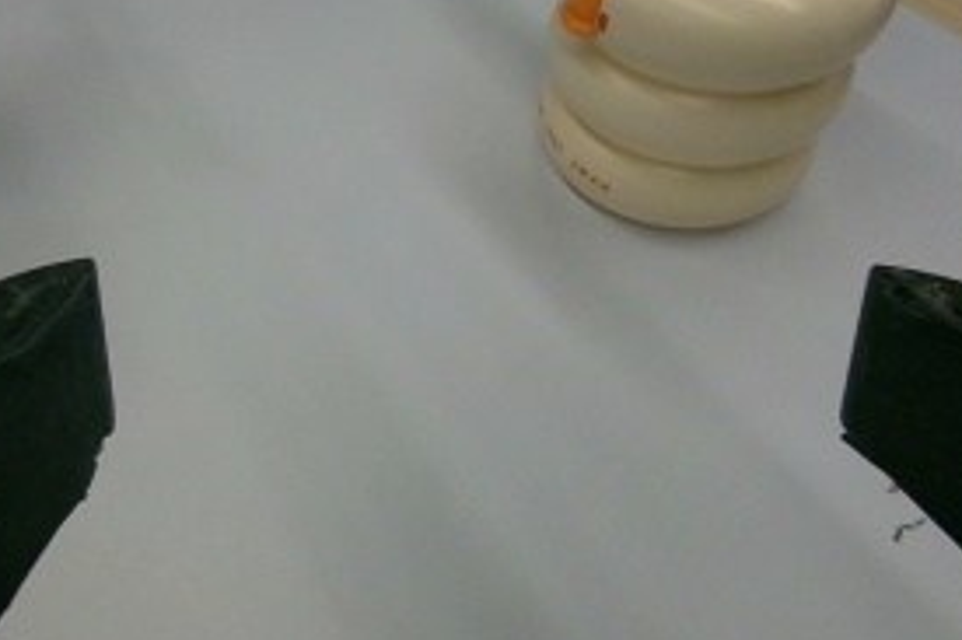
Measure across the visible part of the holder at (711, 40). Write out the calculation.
Physical size ≈ 8.7 cm
Opposite edges: (556, 24), (855, 61)
Apparent size = √((855 − 556)² + (61 − 24)²) = 301 px
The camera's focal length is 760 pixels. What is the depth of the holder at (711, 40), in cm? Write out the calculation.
Depth = focal length × physical size / apparent size = 760 × 8.7 / 301 = 22.0 cm
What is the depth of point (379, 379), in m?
0.249
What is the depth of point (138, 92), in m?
0.343
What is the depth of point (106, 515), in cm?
22.5
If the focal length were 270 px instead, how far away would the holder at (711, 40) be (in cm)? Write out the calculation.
Depth = focal length × physical size / apparent size = 270 × 8.7 / 301 = 7.8 cm
